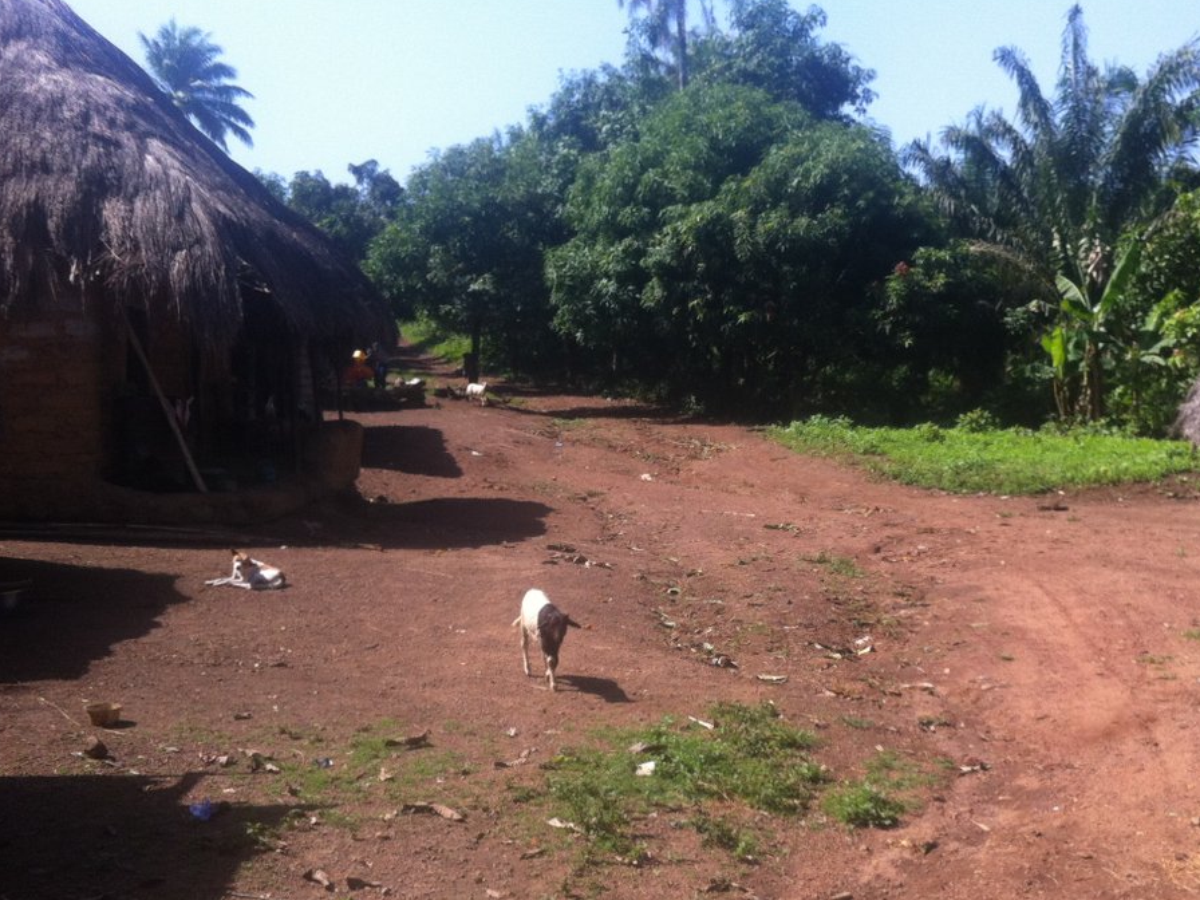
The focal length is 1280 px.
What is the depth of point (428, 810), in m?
5.625
